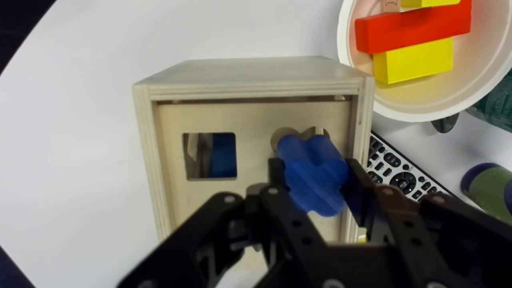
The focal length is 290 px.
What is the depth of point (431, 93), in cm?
27.3
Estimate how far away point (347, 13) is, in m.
0.228
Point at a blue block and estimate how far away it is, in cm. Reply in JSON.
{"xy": [313, 180], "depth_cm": 15.7}
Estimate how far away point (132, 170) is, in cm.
34.2
